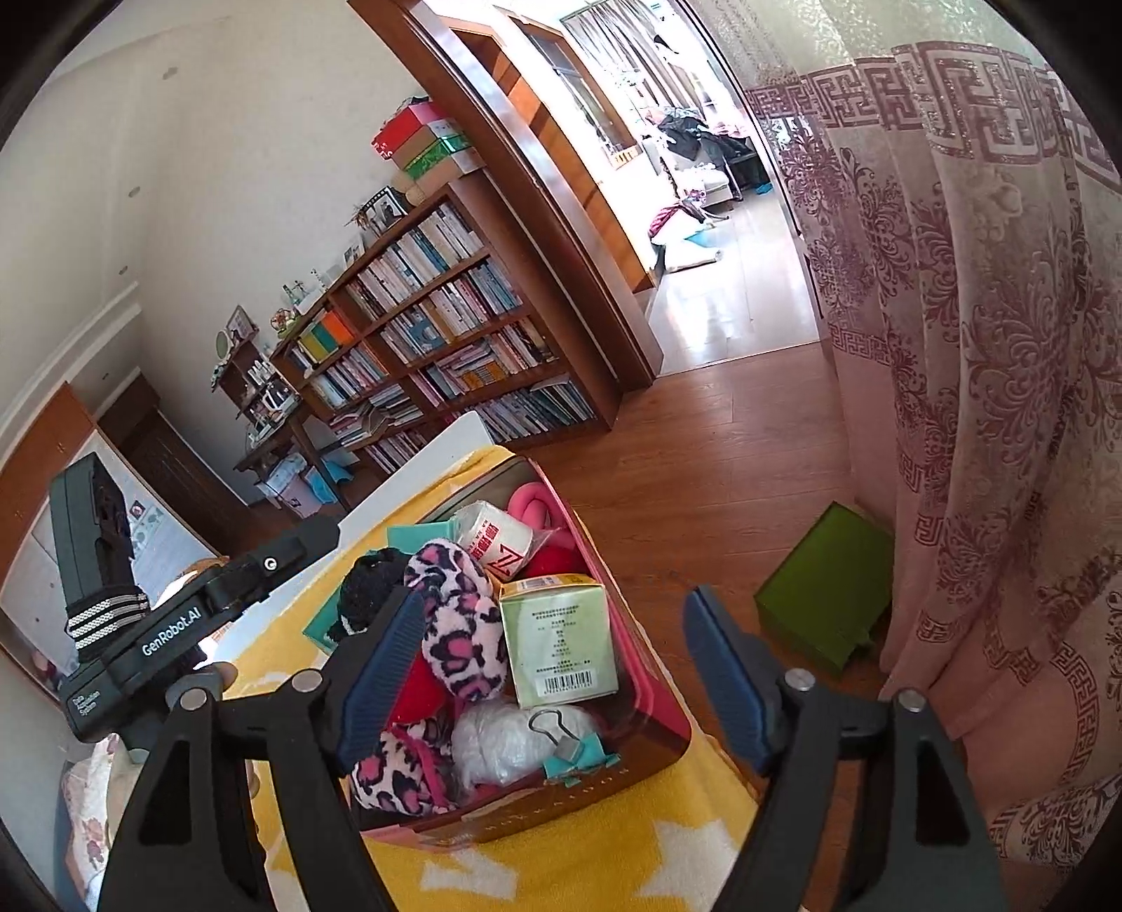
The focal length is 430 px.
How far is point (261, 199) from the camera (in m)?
1.46
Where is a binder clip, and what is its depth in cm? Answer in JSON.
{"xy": [569, 744], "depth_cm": 13.7}
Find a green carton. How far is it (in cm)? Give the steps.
Pixel: (562, 642)
Edge pixels: (507, 648), (610, 630)
Apparent size = √((610 - 507)² + (648 - 630)²) = 105 px
True size ≈ 4.4 cm
Distance from the camera = focal length · true size / apparent size = 430 · 4.4 / 105 = 18.0 cm
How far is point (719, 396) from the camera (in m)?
1.49
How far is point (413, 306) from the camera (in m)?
1.60
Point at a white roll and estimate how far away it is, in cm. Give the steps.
Pixel: (495, 541)
Edge pixels: (467, 505), (529, 560)
Apparent size = √((529 - 467)² + (560 - 505)²) = 83 px
True size ≈ 4.9 cm
Distance from the camera = focal length · true size / apparent size = 430 · 4.9 / 83 = 25.4 cm
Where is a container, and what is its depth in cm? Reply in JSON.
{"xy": [653, 716], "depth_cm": 14.2}
